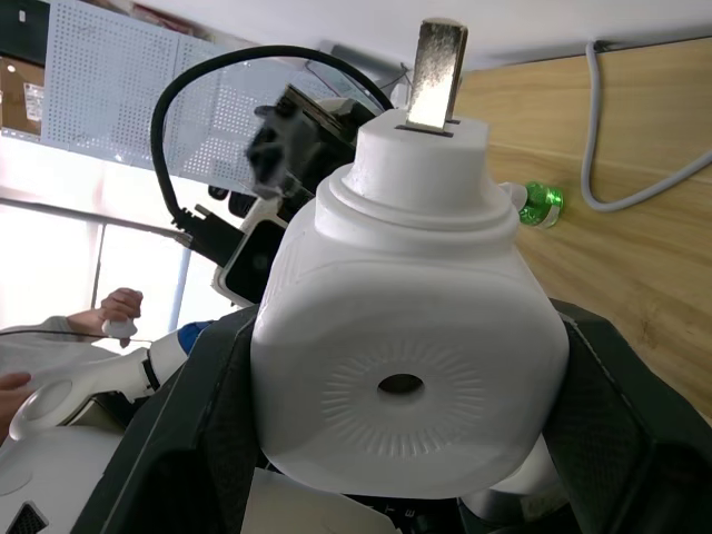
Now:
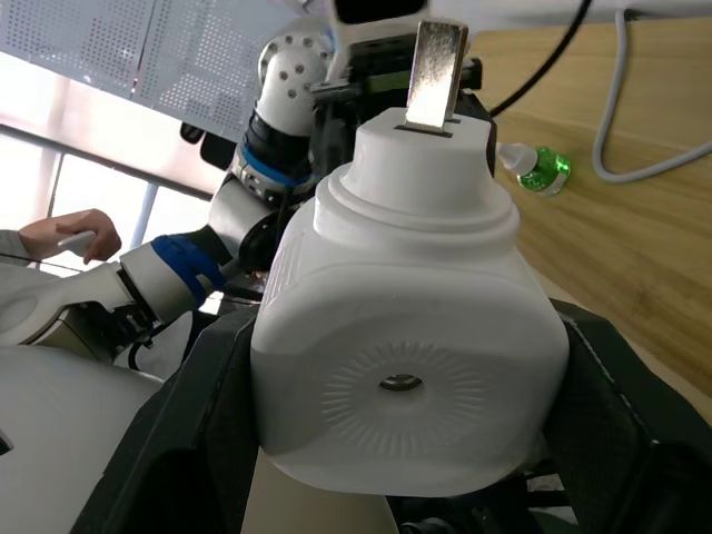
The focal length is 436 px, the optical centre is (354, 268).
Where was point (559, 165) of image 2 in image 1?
[551, 197]
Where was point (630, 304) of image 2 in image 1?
[634, 334]
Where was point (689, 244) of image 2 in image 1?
[683, 269]
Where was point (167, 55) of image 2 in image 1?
[187, 126]
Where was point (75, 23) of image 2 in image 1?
[104, 112]
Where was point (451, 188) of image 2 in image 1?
on the gripper
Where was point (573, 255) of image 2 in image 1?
[575, 286]
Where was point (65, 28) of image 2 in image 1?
[95, 117]
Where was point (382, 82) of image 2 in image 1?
hidden
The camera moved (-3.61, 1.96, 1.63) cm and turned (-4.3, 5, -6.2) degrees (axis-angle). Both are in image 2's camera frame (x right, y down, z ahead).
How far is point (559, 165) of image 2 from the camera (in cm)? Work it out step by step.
Match in image 1: (551, 197)
Lens distortion: small
Without the rotation = (551, 197) rotated by (4.3, -5, 6.2) degrees = (517, 185)
Parallax in x = 517 - 559 = -42 px
Pixels from centre = 517 - 354 = 163 px
Depth = (focal length * move right - pixels from centre * move ahead) / parallax = (436 * (-3.61) - 163 * 1.63) / (-42) = (-1573.96 - 265.69) / (-42) = -1839.65 / (-42) = 43.8 cm
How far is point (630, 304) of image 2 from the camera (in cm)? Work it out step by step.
Match in image 1: (634, 334)
Lens distortion: small
Without the rotation = (634, 334) rotated by (4.3, -5, 6.2) degrees = (574, 325)
Parallax in x = 574 - 630 = -56 px
Pixels from centre = 574 - 354 = 220 px
Depth = (focal length * move right - pixels from centre * move ahead) / parallax = (436 * (-3.61) - 220 * 1.63) / (-56) = (-1573.96 - 358.6) / (-56) = -1932.56 / (-56) = 34.5 cm
